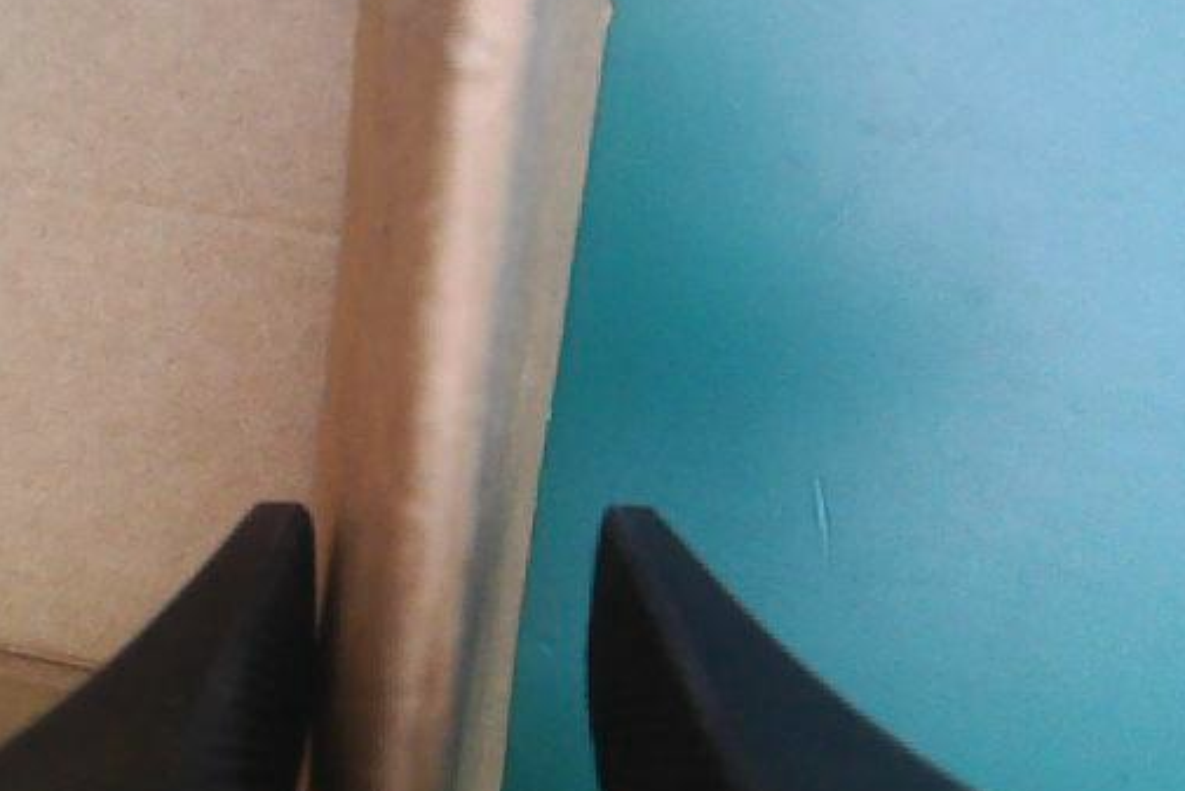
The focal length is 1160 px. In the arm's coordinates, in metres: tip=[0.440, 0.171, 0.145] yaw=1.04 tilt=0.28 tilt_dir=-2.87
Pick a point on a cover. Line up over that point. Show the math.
Cover: at (911, 245)
Spot straight below the gripper: (453, 588)
Offset right in the image ≈ 0.053 m
Offset up in the image ≈ 0.032 m
Image right, in the arm's axes = (cos(yaw), sin(yaw)) = (cos(1.04), sin(1.04)) = (0.506, 0.862)
Image up, in the arm's axes = (-sin(yaw), cos(yaw)) = (-0.862, 0.506)
Move = offset right × image right + offset up × image up = 0.053 × (0.506, 0.862) + 0.032 × (-0.862, 0.506) = (-0.001, 0.062) m
Goal = tip + move = (0.440, 0.171) + (-0.001, 0.062) = (0.439, 0.233) m
Length of the move = √((-0.001)² + 0.062²) = 0.062 m
Already lined up (within 0.02 m)? 0.062 ≥ 0.02, so no
